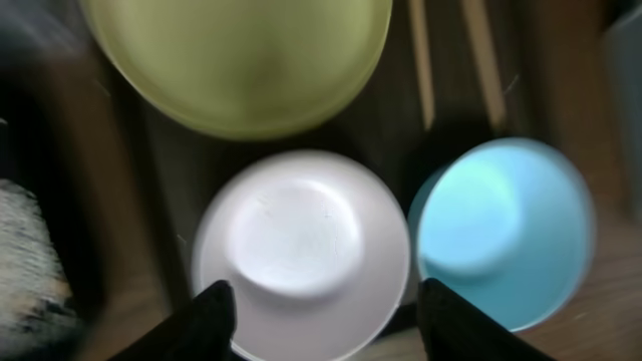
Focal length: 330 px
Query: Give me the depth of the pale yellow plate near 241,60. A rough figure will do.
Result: 22 centimeters.
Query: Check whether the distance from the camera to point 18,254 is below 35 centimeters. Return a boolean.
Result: true
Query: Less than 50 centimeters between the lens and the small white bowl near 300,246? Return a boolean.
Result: true
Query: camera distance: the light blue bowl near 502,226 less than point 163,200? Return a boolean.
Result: false
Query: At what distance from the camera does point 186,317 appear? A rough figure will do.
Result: 7 centimeters from the camera.
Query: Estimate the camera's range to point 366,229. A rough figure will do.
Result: 21 centimeters.
